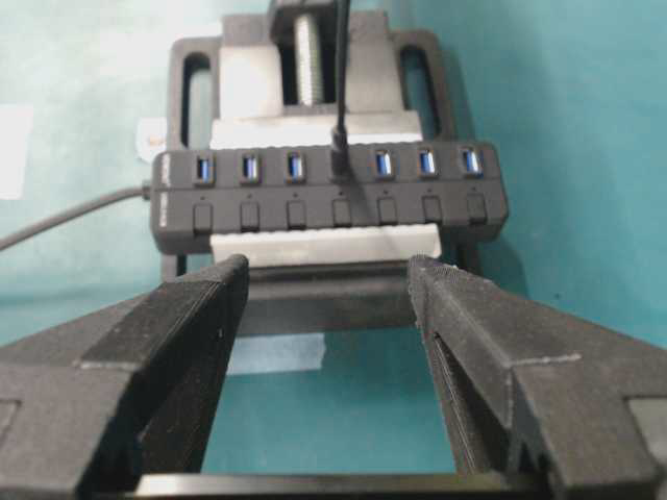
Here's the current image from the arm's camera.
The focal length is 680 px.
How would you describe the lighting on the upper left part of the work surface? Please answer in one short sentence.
The upper left part of the work surface shows a pale, bright glare from reflected light.
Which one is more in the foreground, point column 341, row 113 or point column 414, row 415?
point column 341, row 113
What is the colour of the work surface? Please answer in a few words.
Teal or blue-green
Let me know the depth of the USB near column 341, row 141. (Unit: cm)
29.3
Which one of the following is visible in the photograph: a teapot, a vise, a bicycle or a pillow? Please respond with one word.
Vise
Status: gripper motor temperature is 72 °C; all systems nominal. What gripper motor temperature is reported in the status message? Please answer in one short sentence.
The reported gripper motor temperature is 72 °C.
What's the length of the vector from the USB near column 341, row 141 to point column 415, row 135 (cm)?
5.0
